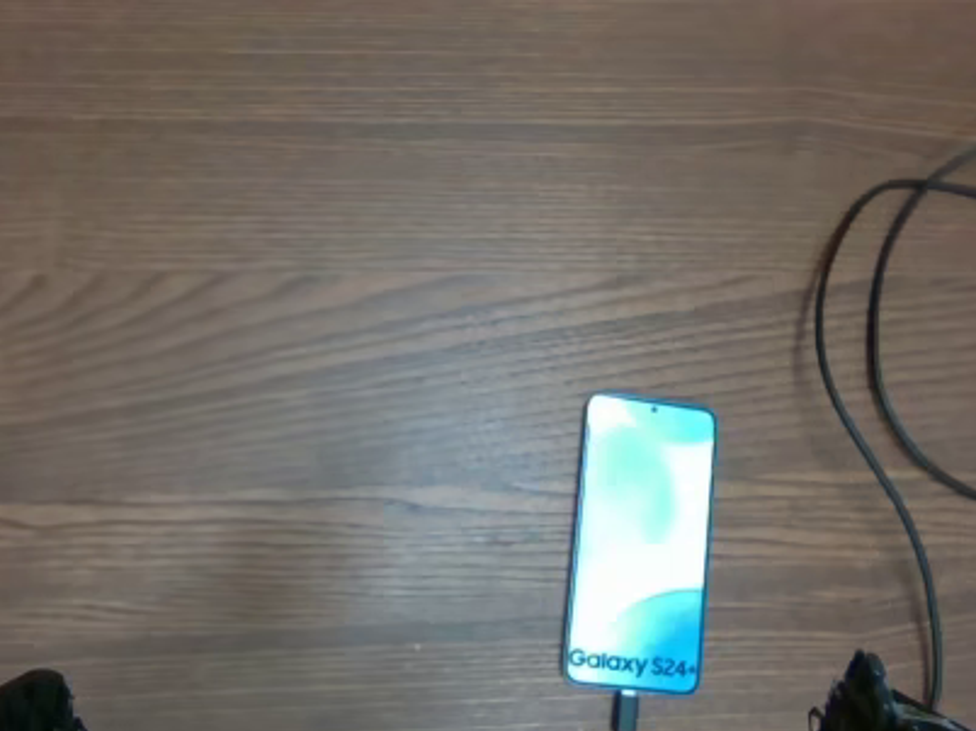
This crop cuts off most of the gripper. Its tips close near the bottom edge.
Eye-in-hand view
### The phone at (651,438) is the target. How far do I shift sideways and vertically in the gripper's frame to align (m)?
Move 0.105 meters right and 0.122 meters down.

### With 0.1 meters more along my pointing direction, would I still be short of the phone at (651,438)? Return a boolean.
True

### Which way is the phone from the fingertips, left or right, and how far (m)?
Around 0.105 meters right.

